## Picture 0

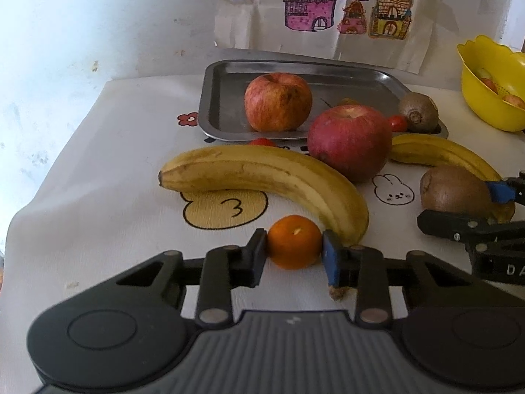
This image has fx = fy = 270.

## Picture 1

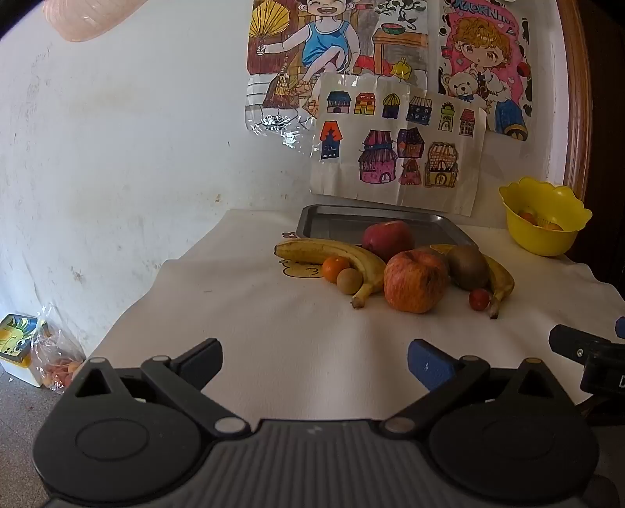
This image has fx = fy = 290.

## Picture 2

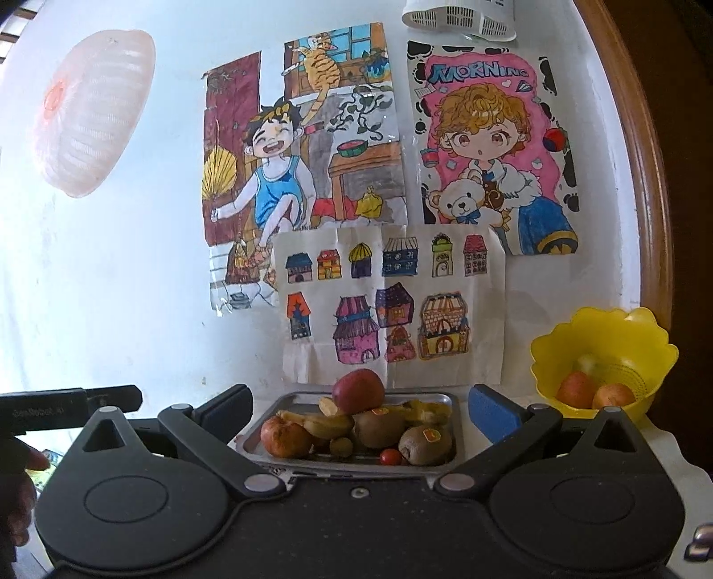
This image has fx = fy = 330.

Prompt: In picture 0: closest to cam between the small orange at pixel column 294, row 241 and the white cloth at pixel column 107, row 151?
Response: The small orange

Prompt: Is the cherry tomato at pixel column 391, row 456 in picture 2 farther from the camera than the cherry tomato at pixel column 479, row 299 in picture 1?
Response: Yes

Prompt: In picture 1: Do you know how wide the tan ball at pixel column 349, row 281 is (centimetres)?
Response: 2.7 cm

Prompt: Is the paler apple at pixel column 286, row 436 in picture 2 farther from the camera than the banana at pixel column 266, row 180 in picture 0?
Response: Yes

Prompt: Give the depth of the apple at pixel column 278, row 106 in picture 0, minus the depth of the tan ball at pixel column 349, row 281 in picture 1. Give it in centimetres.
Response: -6.4 cm

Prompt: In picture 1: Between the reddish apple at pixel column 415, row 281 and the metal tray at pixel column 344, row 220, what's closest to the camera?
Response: The reddish apple

